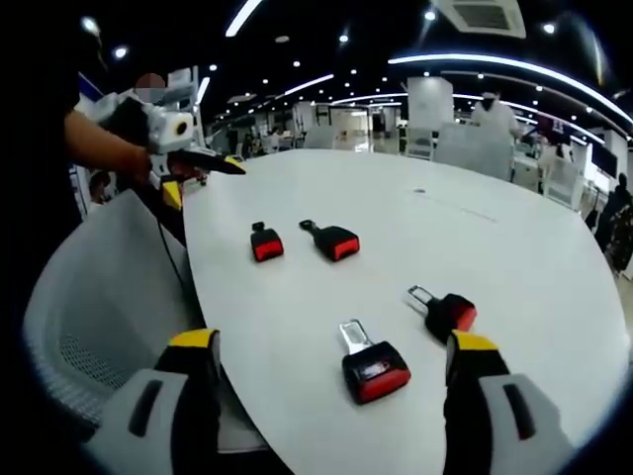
Of the point at (228, 389) and the point at (416, 192), nearest the camera position is the point at (228, 389).
The camera sees the point at (284, 142) at a depth of 4.943 m.
Of the two, the point at (432, 174) and the point at (416, 267), the one nearest the camera is the point at (416, 267).
The point at (285, 289) lies at roughly 0.273 m from the camera.
The distance between the lens and the point at (201, 283) is 0.292 m.
